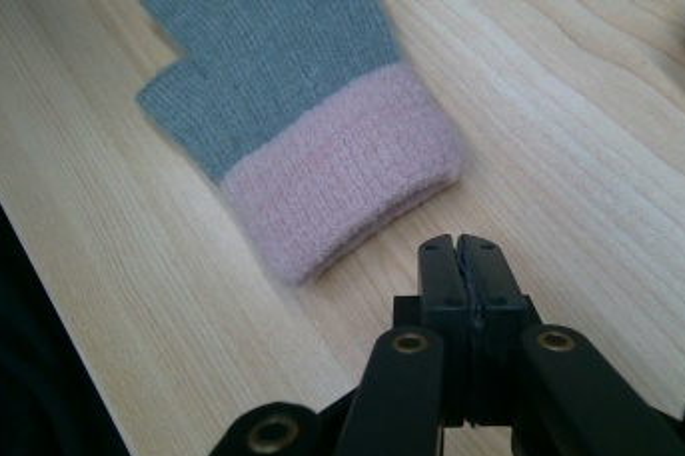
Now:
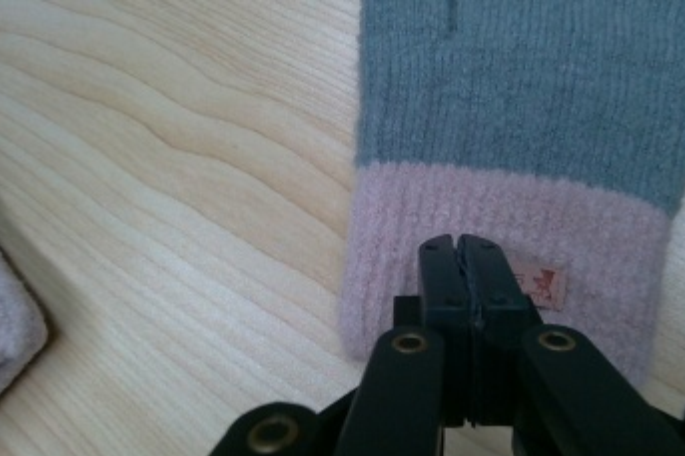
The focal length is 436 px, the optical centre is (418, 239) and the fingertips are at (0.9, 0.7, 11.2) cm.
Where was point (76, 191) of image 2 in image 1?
[483, 64]
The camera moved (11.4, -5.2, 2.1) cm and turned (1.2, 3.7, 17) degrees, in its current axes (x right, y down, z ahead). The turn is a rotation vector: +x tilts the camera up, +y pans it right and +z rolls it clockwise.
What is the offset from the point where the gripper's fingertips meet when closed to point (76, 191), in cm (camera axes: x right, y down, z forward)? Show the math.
In image 1: (483, 64)
Lens distortion: small
With the camera's turn undone = (483, 64) rotated by (-1.2, -3.7, -17) degrees = (403, 68)
Shift in x = 403 - 76 = 327 px
Pixels from centre = 403 - 418 = -15 px
Depth = (focal length * move right - pixels from centre * move ahead) / shift = (436 * 11.4 - (-15) * 2.1) / 327 = (4970.4 - (-31.5)) / 327 = 5001.9 / 327 = 15.3 cm
Right of the camera = (x - centre x) * depth / focal length = (76 - 418) * 15.3 / 436 = -12.0 cm
Down from the camera = (y - centre y) * depth / focal length = (191 - 239) * 15.3 / 436 = -1.7 cm
From the fingertips = (right, down, depth) - fingertips = (-12.0, -1.7, 15.3) - (0.9, 0.7, 11.2) = (-12.9, -2.4, 4.1) cm
Between the fingers? no
